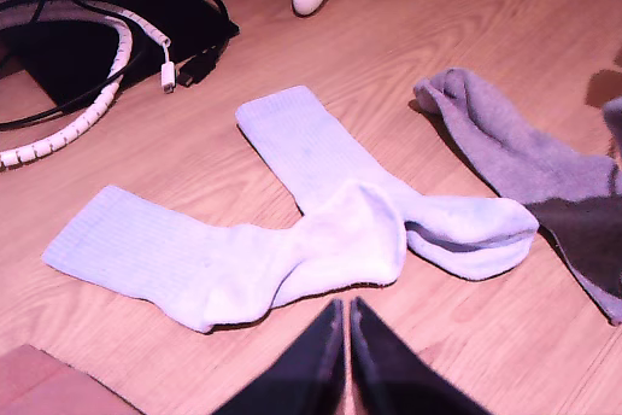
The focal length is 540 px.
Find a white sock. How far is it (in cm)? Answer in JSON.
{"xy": [473, 238], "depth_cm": 33.0}
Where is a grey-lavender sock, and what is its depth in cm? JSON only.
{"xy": [606, 202], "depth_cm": 37.2}
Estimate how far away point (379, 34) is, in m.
0.530
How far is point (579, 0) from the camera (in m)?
0.558
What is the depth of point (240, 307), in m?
0.315
